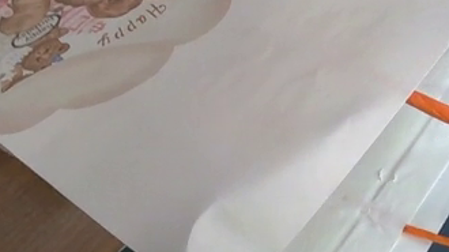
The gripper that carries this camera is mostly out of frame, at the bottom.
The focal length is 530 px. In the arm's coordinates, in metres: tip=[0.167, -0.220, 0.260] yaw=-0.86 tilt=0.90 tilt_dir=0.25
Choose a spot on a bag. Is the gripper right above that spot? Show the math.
Bag: at (187, 21)
Going straight down, the gripper lands at: (210, 250)
Error right in the picture ≈ 0.001 m
Error up in the picture ≈ 0.066 m
Picture right, in the arm's axes = (cos(yaw), sin(yaw)) = (cos(-0.86), sin(-0.86)) = (0.652, -0.758)
Picture up, in the arm's axes = (-sin(yaw), cos(yaw)) = (0.758, 0.652)
Move = error right · picture right + error up · picture up = 0.001 · (0.652, -0.758) + 0.066 · (0.758, 0.652) = (0.051, 0.042) m
Goal = tip + move = (0.167, -0.220) + (0.051, 0.042) = (0.218, -0.178) m
Distance to move = √(0.051² + 0.042²) = 0.066 m
Lined up (within 0.02 m)? 0.066 ≥ 0.02, so no
